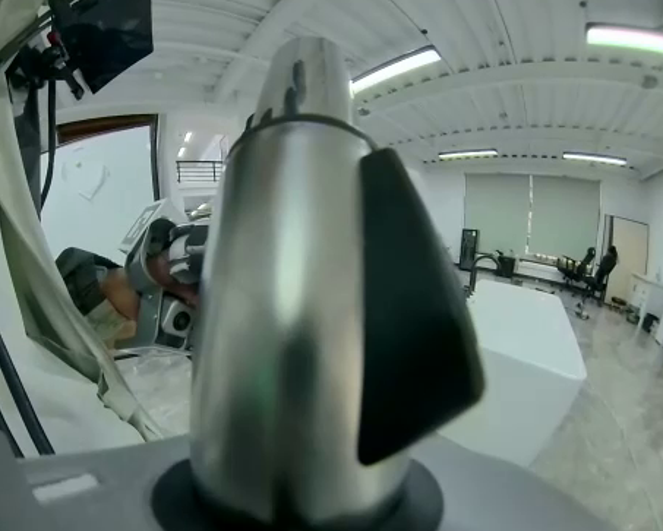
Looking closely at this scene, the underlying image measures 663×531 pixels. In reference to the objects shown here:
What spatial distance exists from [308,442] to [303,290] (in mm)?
43

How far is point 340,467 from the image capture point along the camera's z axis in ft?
0.154

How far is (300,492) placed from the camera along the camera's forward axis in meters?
0.044

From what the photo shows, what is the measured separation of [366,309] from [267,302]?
0.027 m

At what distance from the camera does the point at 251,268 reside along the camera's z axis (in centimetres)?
6.0

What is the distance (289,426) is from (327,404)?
1.2cm

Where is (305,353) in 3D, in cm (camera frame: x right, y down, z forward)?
(-0.7, 2.3, 5.4)

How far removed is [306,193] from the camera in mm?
65

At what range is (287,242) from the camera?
6.1 cm

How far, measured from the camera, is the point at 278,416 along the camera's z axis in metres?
0.050

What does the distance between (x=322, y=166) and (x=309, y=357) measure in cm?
5.7

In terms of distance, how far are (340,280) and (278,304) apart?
0.059ft

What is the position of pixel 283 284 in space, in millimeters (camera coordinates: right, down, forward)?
(-13, 5, 58)

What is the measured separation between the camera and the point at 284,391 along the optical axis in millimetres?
51

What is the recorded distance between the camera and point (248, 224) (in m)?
0.063

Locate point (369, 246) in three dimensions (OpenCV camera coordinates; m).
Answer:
(0.011, -0.006, 0.065)

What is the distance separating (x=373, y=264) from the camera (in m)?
0.064

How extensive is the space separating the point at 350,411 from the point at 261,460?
3.1 centimetres
